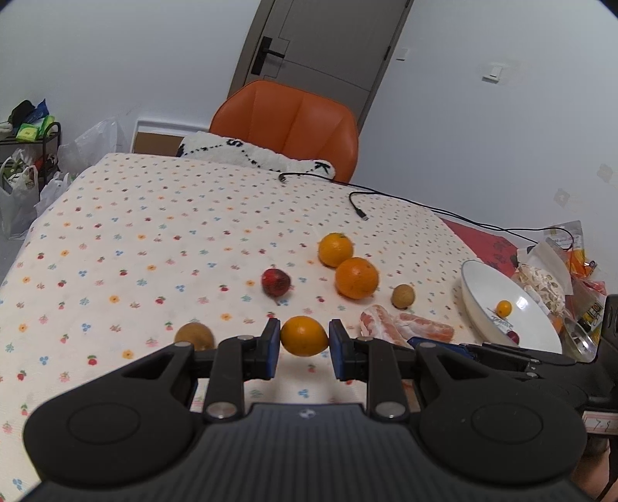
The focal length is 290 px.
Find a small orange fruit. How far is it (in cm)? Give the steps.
Location: (357, 277)
Edges: (341, 264), (371, 294)
Size in pixels = √((371 − 341)² + (294 − 264)²) = 42 px
Actual size ≈ 4.2 cm
Distance = focal length × actual size ÷ size in pixels = 290 × 4.2 ÷ 42 = 29.0 cm
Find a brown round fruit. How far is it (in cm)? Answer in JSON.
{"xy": [404, 297], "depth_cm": 29.0}
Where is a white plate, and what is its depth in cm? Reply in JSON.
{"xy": [486, 286], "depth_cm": 39.0}
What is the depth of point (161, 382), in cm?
6.6
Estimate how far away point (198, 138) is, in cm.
76.5
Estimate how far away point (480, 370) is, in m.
0.074
